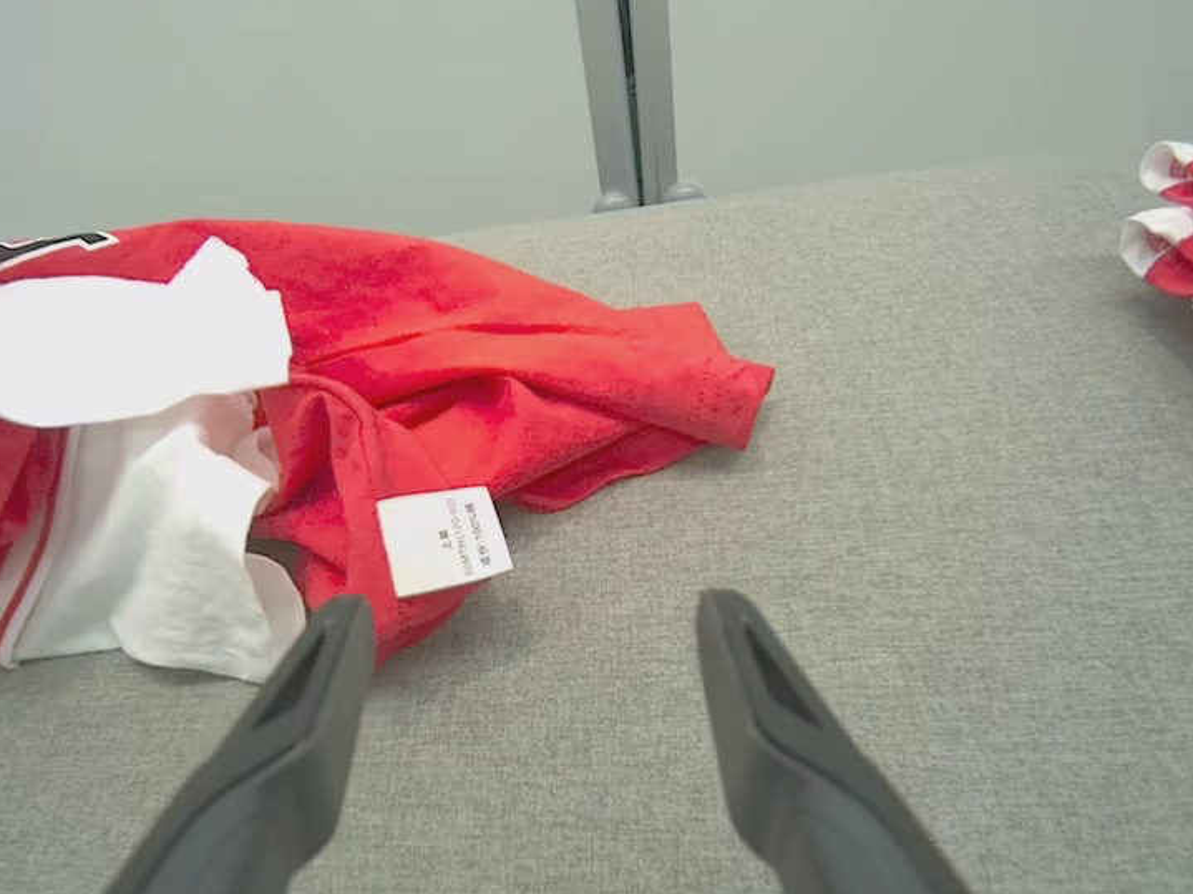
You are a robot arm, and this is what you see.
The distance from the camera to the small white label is 22 cm.
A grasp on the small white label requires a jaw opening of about 3 cm.
